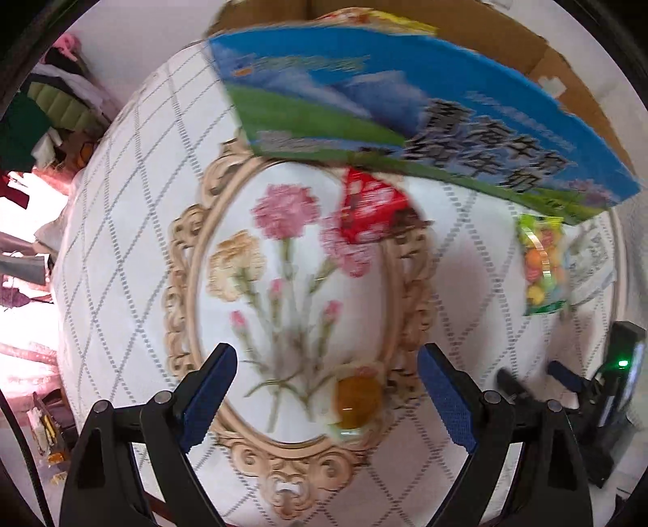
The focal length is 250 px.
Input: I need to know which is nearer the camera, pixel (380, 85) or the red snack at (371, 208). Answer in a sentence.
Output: Between pixel (380, 85) and the red snack at (371, 208), the one that comes first in depth is pixel (380, 85).
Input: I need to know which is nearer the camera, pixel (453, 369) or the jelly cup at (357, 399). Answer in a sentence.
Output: Between pixel (453, 369) and the jelly cup at (357, 399), the one that comes first in depth is pixel (453, 369).
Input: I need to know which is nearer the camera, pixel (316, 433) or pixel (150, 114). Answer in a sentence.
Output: Between pixel (316, 433) and pixel (150, 114), the one that comes first in depth is pixel (316, 433).
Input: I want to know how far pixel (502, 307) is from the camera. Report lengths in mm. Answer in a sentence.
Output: From the viewpoint of this photo, pixel (502, 307) is 148 mm away.
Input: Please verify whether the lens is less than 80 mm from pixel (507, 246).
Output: no
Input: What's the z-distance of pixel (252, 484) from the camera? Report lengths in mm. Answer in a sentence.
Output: Relative to the camera, pixel (252, 484) sits at a depth of 160 mm.
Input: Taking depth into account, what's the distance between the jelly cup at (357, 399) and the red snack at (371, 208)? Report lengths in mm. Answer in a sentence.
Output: A straight line from the jelly cup at (357, 399) to the red snack at (371, 208) would be 133 mm long.
